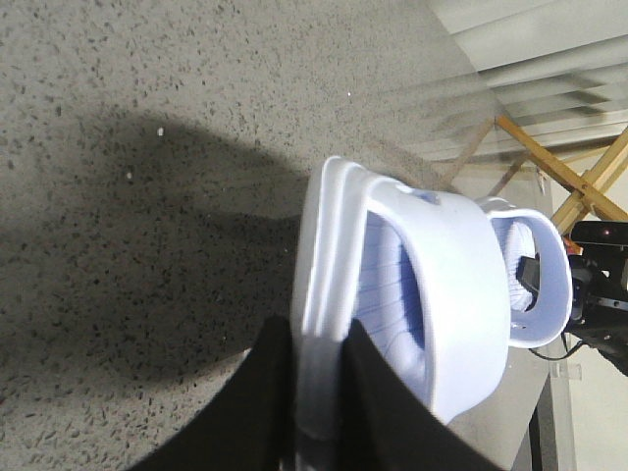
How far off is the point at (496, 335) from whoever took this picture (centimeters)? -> 16.7 cm
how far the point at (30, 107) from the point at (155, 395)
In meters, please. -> 0.112 m
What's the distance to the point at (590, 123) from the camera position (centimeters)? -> 123.9 cm
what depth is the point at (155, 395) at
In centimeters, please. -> 18.7 cm
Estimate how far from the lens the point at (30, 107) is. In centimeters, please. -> 15.3 cm
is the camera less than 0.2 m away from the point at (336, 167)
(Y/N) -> Y
